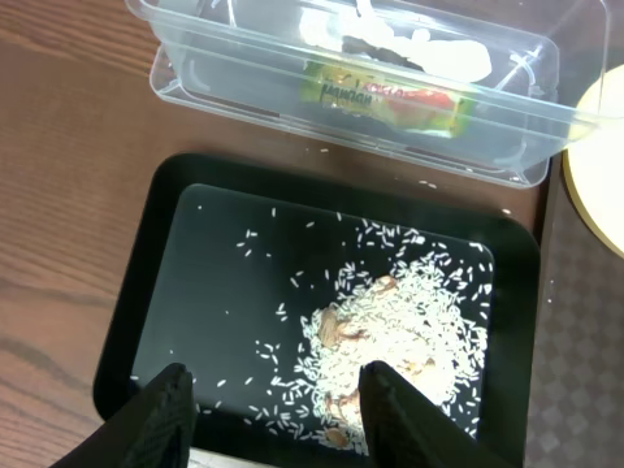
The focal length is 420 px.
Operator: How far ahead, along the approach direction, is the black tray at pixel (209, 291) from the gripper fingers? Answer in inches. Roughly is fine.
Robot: 8 inches
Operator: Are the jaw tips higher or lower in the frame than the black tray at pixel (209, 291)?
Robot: lower
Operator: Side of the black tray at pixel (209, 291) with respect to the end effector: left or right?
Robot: left
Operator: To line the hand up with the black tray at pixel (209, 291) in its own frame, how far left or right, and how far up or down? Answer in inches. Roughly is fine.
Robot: left 2 inches, then down 4 inches
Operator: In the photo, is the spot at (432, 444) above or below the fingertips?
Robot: below
